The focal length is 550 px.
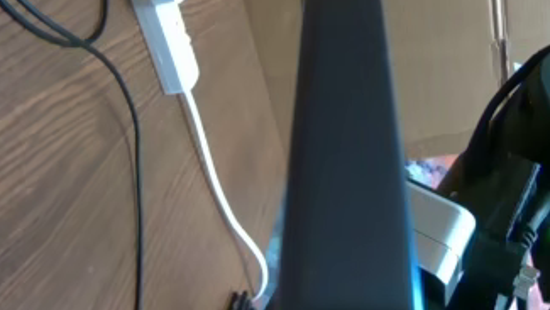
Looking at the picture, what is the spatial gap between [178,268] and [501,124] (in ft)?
1.46

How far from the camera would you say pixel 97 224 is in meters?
0.48

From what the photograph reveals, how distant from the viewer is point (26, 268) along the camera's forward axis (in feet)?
1.31

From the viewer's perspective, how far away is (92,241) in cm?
47.5

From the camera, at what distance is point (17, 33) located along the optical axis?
0.41 meters

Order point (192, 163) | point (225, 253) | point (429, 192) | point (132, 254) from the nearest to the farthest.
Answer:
point (429, 192) < point (132, 254) < point (192, 163) < point (225, 253)

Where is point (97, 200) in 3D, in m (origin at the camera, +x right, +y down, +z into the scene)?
(-0.145, 0.036, 0.485)

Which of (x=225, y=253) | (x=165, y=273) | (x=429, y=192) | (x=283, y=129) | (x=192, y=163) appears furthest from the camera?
(x=283, y=129)

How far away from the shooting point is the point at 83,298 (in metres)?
0.46

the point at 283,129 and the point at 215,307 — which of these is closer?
the point at 215,307

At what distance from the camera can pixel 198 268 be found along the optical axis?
656mm

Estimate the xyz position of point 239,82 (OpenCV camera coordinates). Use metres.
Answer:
(-0.054, -0.116, 0.882)

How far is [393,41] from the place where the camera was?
956mm

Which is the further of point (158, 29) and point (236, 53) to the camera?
point (236, 53)

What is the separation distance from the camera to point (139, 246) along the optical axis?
1.775ft

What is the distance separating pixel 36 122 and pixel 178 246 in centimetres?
23.7

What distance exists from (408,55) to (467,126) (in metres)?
0.18

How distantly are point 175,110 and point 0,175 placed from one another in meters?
0.27

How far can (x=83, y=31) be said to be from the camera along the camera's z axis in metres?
0.49

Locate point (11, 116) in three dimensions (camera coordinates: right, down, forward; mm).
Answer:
(-178, -28, 401)

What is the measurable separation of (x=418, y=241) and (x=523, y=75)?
0.381ft

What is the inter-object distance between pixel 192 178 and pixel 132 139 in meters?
0.13
